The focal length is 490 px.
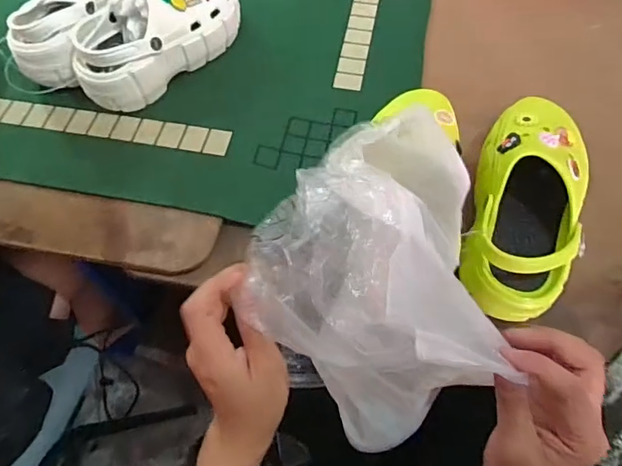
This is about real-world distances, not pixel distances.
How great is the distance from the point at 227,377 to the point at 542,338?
0.199 meters

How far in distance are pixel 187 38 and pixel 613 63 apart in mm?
580

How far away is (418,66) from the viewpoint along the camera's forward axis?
2.190 ft

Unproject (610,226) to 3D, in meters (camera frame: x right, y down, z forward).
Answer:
(0.417, -0.009, 0.668)

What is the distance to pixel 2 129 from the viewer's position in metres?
0.630

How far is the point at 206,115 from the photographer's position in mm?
634

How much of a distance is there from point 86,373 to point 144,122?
14.01 inches

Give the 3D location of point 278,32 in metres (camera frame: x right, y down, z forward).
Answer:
(-0.046, -0.290, 0.704)

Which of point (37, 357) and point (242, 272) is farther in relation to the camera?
point (37, 357)

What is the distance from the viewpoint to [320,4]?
28.78 inches

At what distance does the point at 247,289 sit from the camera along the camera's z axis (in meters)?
0.323

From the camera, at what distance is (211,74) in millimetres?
667

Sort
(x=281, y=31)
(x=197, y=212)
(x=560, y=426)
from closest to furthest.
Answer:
(x=560, y=426) < (x=197, y=212) < (x=281, y=31)

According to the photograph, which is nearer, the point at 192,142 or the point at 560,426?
the point at 560,426

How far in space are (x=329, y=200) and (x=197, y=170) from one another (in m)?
0.332

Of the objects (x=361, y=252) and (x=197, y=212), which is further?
(x=197, y=212)

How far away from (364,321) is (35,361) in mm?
562

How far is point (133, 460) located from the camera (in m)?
1.044

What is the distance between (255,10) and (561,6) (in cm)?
44.8

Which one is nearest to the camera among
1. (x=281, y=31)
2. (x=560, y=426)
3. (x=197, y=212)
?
(x=560, y=426)

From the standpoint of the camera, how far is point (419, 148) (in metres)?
0.391

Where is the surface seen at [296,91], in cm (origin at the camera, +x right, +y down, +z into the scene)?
(-1.9, -19.1, 66.0)

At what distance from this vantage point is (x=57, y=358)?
0.686 m
